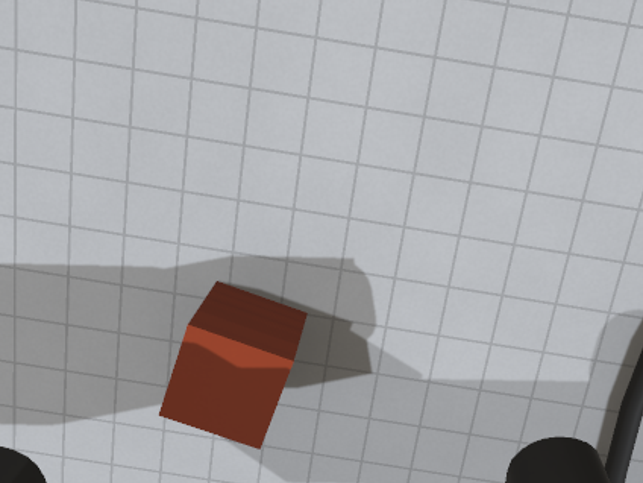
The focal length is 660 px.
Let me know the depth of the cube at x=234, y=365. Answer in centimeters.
12.2 cm or so.
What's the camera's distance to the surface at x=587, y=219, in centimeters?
About 12.7 cm.
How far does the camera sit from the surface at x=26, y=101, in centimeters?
Somewhere near 13.1 cm.
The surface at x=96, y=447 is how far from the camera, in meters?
I'd estimate 0.156 m.
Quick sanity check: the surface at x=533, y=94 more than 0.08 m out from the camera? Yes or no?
yes
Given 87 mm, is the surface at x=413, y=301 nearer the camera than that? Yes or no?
no
